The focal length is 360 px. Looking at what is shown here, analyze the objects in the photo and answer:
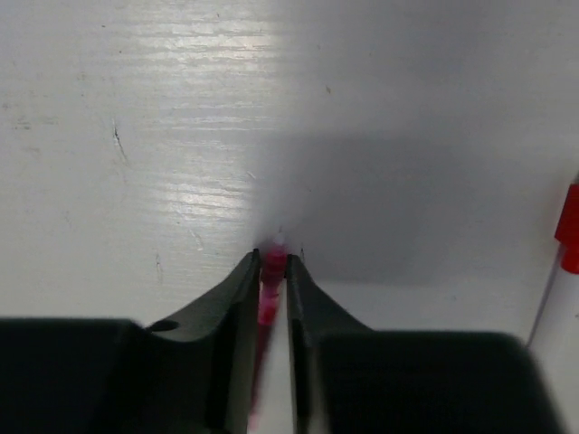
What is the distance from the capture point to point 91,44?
121 millimetres

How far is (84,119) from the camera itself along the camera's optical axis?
0.132 metres

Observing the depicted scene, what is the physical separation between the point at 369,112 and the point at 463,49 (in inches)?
1.38

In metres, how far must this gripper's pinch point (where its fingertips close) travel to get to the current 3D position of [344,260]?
0.030

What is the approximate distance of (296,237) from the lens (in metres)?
0.147

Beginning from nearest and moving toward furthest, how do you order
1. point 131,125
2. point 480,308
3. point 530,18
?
point 530,18 < point 131,125 < point 480,308

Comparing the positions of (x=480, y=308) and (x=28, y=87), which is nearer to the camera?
(x=28, y=87)

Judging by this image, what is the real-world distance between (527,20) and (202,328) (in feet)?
0.429

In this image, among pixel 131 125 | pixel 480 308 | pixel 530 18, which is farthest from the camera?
pixel 480 308

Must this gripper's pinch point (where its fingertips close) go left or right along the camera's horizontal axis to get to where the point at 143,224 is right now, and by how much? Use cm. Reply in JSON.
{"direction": "left", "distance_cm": 5.5}

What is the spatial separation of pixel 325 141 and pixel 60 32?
99 millimetres

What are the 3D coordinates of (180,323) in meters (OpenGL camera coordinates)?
(-0.024, -0.023, -0.077)

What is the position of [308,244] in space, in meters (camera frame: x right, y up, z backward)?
(0.008, -0.011, -0.148)

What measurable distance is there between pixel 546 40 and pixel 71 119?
166 millimetres

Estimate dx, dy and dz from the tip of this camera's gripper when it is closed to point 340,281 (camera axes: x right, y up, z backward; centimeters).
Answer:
(2.9, -1.0, -0.6)

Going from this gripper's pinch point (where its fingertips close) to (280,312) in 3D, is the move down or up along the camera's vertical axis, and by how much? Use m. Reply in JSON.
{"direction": "down", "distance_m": 0.025}

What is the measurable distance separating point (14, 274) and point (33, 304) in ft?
0.058

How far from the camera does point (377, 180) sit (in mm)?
134

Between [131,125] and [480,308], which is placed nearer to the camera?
[131,125]

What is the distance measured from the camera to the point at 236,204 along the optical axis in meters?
0.143

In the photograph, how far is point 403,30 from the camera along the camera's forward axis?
0.370 feet

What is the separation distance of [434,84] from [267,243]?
3.39 inches

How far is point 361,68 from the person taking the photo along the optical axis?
11.8 cm

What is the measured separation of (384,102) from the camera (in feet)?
0.401

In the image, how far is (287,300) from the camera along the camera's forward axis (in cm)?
15.1

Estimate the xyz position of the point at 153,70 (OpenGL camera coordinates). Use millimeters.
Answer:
(-47, 52, -123)
